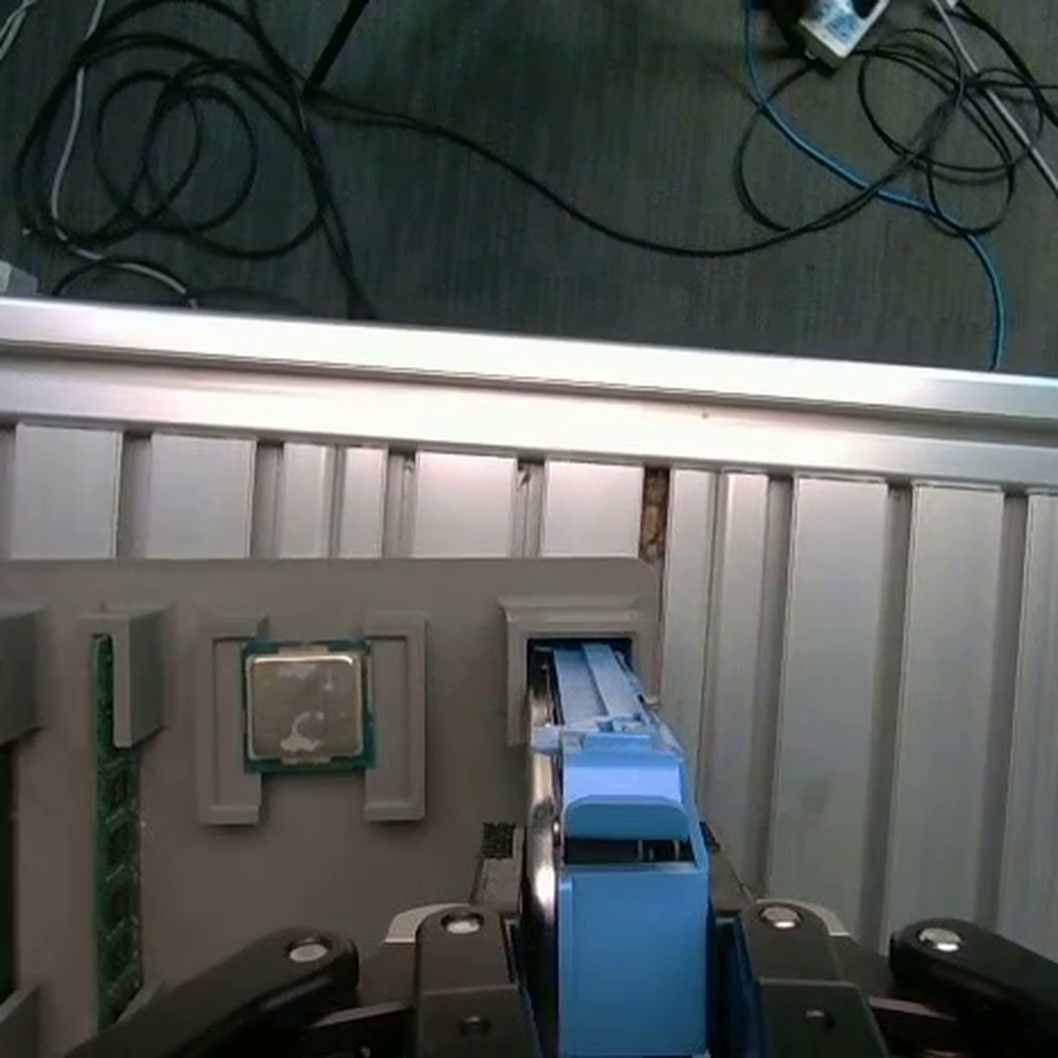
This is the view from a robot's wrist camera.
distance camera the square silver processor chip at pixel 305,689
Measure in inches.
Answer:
10.1 in.
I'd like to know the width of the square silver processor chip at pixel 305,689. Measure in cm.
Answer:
3.4 cm.
